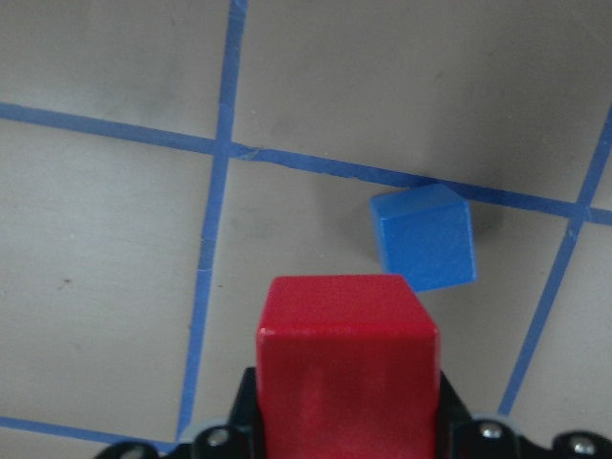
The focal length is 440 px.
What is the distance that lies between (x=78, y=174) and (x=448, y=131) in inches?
8.79

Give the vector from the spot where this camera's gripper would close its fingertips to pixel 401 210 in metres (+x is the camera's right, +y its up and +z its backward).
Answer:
(0.036, 0.067, -0.069)

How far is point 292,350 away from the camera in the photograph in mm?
120

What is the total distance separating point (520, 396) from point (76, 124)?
34.0cm

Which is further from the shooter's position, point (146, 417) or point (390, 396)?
point (146, 417)

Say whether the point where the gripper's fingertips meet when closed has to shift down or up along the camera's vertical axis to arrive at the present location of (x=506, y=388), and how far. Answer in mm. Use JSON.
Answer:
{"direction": "down", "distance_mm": 53}

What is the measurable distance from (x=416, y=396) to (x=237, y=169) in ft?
0.600

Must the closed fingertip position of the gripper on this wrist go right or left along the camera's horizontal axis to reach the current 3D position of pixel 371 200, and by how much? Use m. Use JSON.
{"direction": "right", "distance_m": 0.026}

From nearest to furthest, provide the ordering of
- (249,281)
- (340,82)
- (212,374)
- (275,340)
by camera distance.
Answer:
(275,340) → (340,82) → (249,281) → (212,374)

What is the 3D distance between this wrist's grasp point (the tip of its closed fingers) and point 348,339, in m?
0.049

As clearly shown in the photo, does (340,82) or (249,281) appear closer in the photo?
(340,82)

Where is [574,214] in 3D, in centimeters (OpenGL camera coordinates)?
(16.3, 0.9, -27.2)

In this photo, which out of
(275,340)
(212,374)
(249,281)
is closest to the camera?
(275,340)

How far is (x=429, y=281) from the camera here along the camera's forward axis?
9.17 inches

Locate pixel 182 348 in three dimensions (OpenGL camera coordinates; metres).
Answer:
(-0.086, -0.081, -0.303)

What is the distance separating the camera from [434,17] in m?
0.244

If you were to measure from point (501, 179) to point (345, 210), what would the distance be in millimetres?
95

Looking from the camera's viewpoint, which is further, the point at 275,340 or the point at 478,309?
the point at 478,309

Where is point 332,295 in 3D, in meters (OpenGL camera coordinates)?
(0.008, -0.021, -0.143)

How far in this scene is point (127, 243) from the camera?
11.15 inches

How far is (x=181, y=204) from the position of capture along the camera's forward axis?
275 mm

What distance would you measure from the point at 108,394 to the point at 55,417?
46 mm

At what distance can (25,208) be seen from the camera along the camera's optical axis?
27.8 centimetres

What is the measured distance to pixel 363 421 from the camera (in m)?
0.123

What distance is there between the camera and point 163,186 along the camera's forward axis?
10.73 inches

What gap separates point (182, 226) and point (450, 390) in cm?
19.6

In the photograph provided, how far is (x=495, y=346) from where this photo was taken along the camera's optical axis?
0.299 meters
